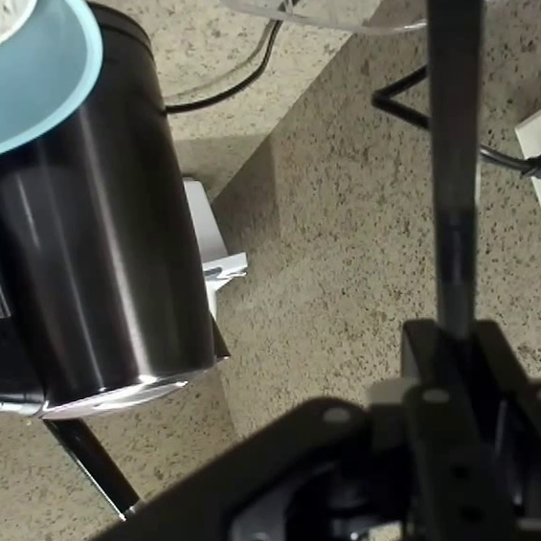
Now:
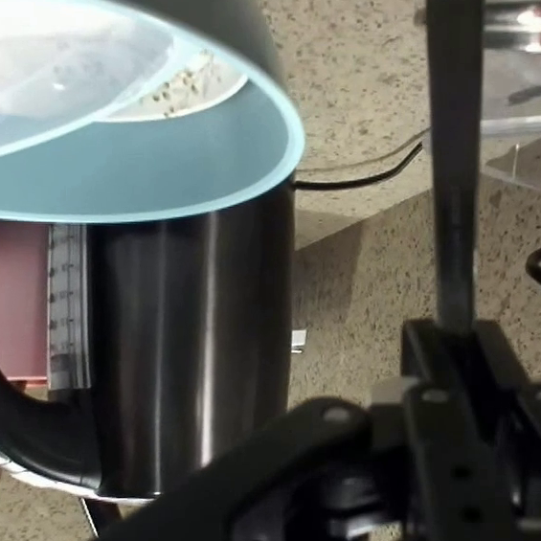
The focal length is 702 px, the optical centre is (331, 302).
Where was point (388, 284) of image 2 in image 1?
[304, 185]
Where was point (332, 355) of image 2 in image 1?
[278, 271]
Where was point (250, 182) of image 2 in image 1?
[74, 85]
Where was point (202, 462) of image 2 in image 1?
[134, 359]
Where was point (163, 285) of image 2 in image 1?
[55, 213]
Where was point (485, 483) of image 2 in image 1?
on the gripper
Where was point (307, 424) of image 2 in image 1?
on the gripper
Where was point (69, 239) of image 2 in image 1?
out of view
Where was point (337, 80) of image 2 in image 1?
out of view
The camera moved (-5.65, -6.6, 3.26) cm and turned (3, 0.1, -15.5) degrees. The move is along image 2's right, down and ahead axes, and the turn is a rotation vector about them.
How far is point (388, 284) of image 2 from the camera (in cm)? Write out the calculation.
Same point in image 1: (304, 185)
Lens distortion: small
With the camera's turn undone = (304, 185) rotated by (-3, -0.1, 15.5) degrees = (330, 219)
Parallax in y = 219 − 284 = -65 px
Pixels from centre = 219 − 302 = -83 px
Depth = (focal length × move down − pixels from centre × move ahead) ÷ parallax = (702 × (-6.6) − (-83) × 3.26) ÷ (-65) = (-4633.2 − (-270.58)) ÷ (-65) = -4362.62 ÷ (-65) = 67.1 cm
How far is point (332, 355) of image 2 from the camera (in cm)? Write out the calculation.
Same point in image 1: (278, 271)
Lens distortion: small
With the camera's turn undone = (278, 271) rotated by (-3, -0.1, 15.5) degrees = (282, 294)
Parallax in y = 294 − 355 = -61 px
Pixels from centre = 294 − 302 = -8 px
Depth = (focal length × move down − pixels from centre × move ahead) ÷ parallax = (702 × (-6.6) − (-8) × 3.26) ÷ (-61) = (-4633.2 − (-26.08)) ÷ (-61) = -4607.12 ÷ (-61) = 75.5 cm
